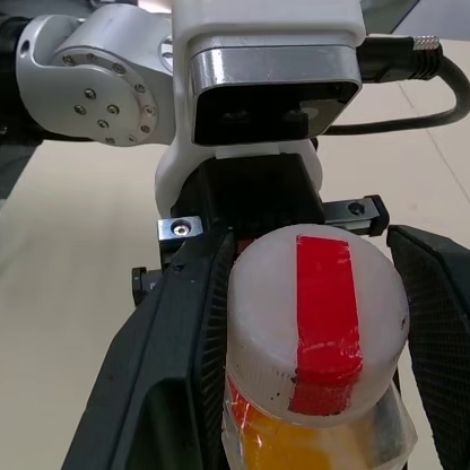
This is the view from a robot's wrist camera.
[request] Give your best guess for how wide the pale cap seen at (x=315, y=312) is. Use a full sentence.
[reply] The breadth of the pale cap seen at (x=315, y=312) is about 32mm.
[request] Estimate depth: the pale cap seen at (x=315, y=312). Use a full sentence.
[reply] The range from the camera to the pale cap seen at (x=315, y=312) is 79mm.
